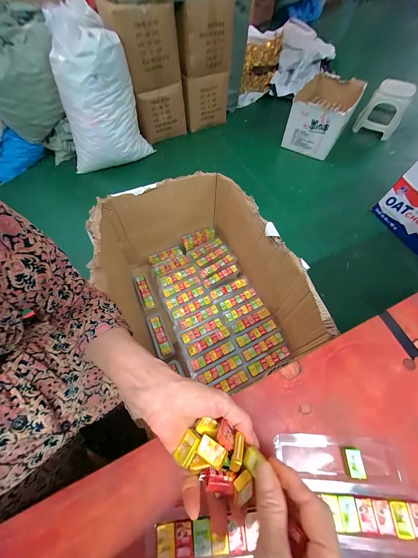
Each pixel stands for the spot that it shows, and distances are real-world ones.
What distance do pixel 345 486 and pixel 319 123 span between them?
6.852 feet

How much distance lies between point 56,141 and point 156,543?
2.12m

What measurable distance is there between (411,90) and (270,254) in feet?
8.33

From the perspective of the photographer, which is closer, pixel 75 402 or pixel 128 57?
pixel 75 402

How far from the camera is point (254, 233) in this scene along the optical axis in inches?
22.81

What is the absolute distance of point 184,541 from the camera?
19.6 centimetres

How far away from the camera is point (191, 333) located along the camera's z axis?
1.894 feet

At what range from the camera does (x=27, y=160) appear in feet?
4.80

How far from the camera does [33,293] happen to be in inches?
9.72

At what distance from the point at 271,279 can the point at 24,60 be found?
1649 millimetres

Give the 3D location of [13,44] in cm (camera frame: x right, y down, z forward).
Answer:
(-101.0, -121.1, 105.1)

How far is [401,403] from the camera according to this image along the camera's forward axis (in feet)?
0.85

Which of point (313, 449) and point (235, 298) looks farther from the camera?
point (235, 298)

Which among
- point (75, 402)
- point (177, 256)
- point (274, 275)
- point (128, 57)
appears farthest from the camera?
point (128, 57)

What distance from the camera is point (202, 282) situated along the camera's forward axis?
66.6 centimetres

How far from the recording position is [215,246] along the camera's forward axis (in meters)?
0.73

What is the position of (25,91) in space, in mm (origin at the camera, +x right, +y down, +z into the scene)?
(-908, -929, 1006)

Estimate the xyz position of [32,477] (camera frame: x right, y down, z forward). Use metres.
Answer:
(-0.243, 0.274, 0.280)

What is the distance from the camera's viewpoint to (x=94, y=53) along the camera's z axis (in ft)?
3.24

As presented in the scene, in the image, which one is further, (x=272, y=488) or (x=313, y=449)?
(x=313, y=449)

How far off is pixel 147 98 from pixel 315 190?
4.466 ft

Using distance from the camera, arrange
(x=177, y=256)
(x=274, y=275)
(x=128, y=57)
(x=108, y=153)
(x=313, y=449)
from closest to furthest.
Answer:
(x=313, y=449), (x=274, y=275), (x=177, y=256), (x=128, y=57), (x=108, y=153)

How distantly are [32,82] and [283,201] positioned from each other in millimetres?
1676
